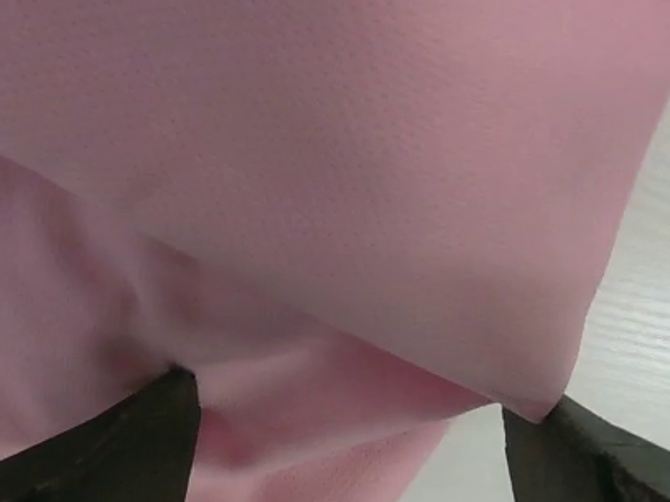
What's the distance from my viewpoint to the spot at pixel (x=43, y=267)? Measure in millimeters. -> 124 mm.
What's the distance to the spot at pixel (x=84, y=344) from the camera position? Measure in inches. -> 5.2 in.
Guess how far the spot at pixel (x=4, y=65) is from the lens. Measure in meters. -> 0.099 m.
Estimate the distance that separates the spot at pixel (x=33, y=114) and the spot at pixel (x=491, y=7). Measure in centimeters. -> 7.4 cm.
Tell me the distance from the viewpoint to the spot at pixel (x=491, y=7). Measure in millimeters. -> 105 mm.
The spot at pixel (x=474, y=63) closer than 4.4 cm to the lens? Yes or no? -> No.
